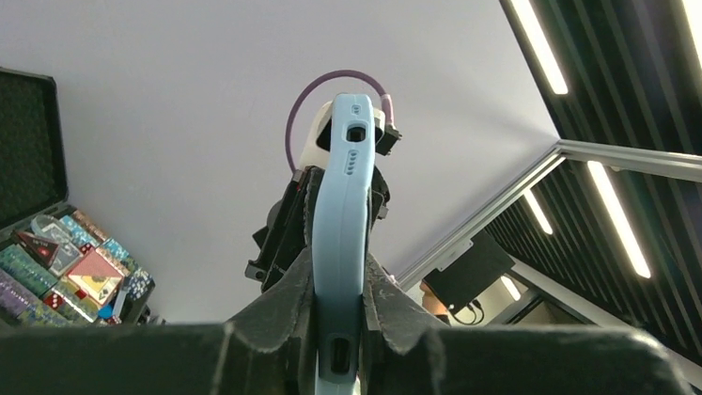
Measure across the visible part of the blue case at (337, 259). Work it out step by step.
Actual span ≈ 1.3 cm
Endpoints: (312, 257), (364, 262)
Span in the image = √((364 − 312)² + (262 − 257)²) = 52 px
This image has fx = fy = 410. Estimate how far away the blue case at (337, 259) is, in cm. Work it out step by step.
Distance = focal length × actual span ÷ span in the image = 410 × 1.3 ÷ 52 = 10.2 cm
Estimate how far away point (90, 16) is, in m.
0.663
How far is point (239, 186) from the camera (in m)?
0.795
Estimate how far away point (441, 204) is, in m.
0.918
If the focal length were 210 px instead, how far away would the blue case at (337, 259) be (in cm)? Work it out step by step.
Distance = focal length × actual span ÷ span in the image = 210 × 1.3 ÷ 52 = 5.2 cm
